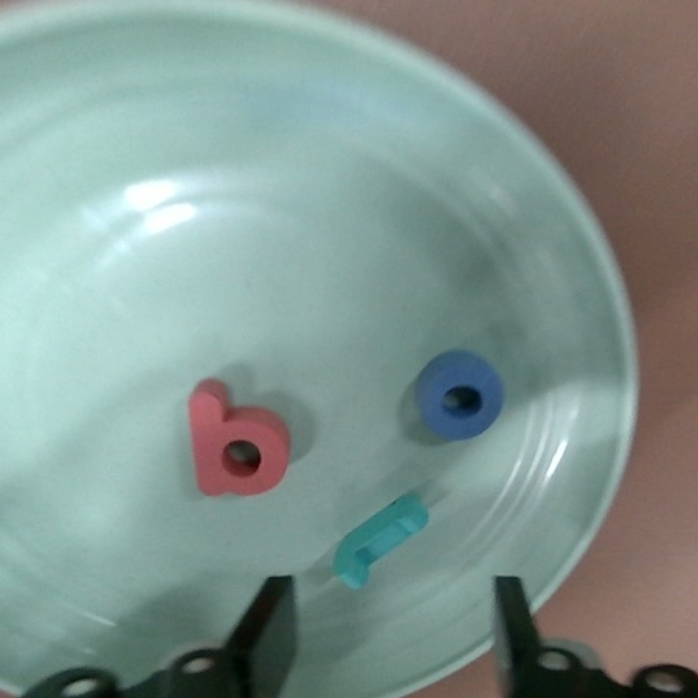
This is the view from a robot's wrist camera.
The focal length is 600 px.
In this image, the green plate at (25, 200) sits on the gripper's left.
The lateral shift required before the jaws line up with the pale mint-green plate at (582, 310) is 4.7 cm to the right.
